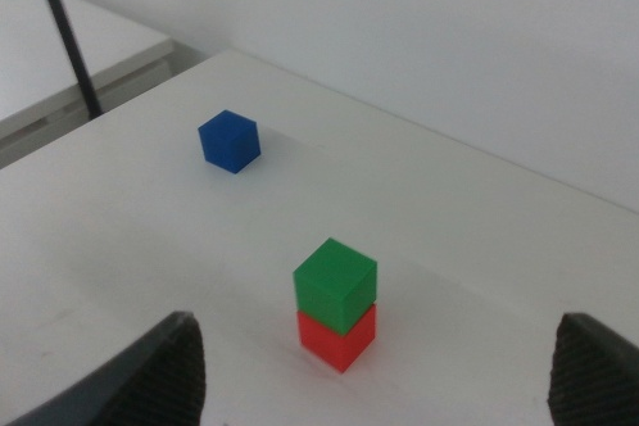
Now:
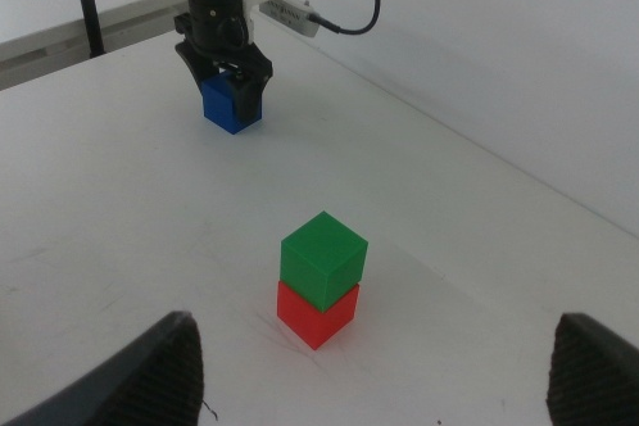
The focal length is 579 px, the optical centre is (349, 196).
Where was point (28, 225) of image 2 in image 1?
[50, 291]
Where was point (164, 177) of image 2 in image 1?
[175, 225]
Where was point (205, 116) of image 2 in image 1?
[207, 159]
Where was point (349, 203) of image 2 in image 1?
[357, 224]
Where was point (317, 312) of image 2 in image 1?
[338, 337]
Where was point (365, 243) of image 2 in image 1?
[374, 262]
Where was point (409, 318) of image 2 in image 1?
[431, 329]
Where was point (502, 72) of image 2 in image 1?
[487, 74]
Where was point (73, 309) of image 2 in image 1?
hidden
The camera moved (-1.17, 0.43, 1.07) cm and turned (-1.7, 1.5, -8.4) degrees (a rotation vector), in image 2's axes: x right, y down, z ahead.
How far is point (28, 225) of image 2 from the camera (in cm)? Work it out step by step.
Same point in image 1: (50, 291)
Lens distortion: small
Corrected for the turn = (50, 291) rotated by (1.7, -1.5, 8.4) degrees = (22, 229)
Shift in x = 22 − 28 = -6 px, too small to triangulate
Depth ≈ 57.2 cm
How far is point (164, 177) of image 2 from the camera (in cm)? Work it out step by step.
Same point in image 1: (175, 225)
Lens distortion: small
Corrected for the turn = (175, 225) rotated by (1.7, -1.5, 8.4) degrees = (157, 181)
Shift in x = 157 − 164 = -7 px, too small to triangulate
Depth ≈ 63.9 cm
